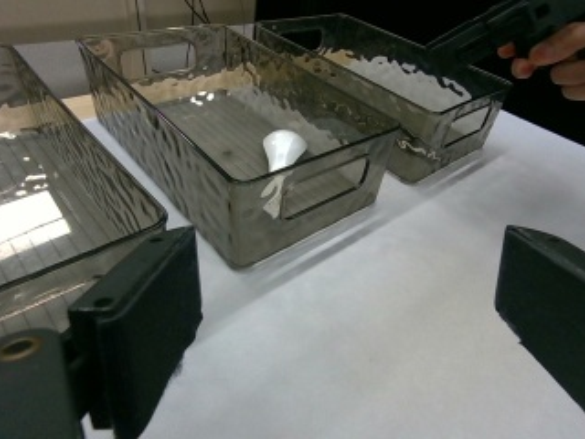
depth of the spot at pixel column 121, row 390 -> About 0.066 m
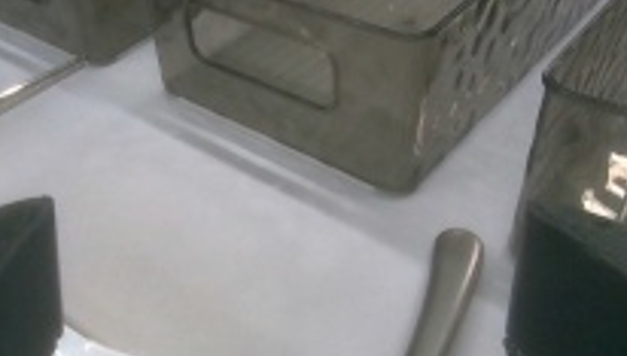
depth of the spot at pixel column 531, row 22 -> About 0.320 m
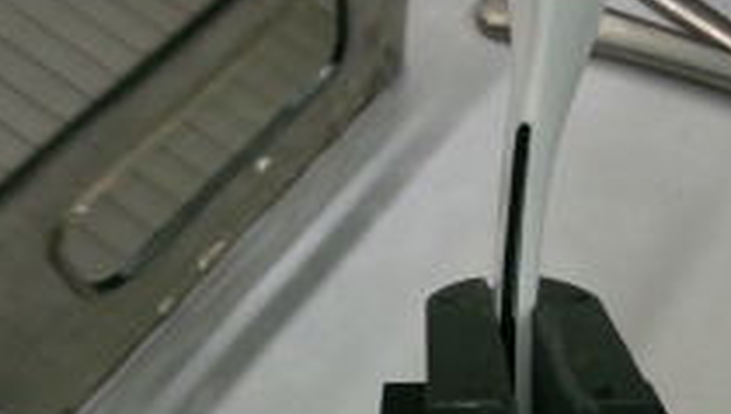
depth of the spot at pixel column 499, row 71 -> About 0.234 m
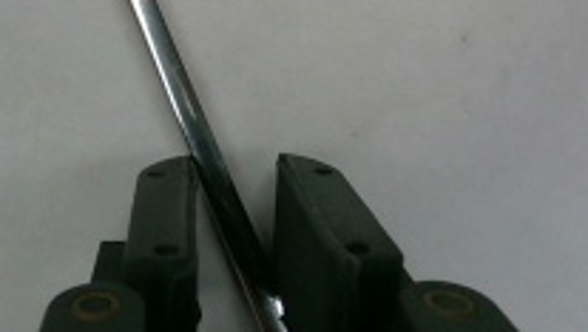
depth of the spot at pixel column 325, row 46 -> About 0.114 m
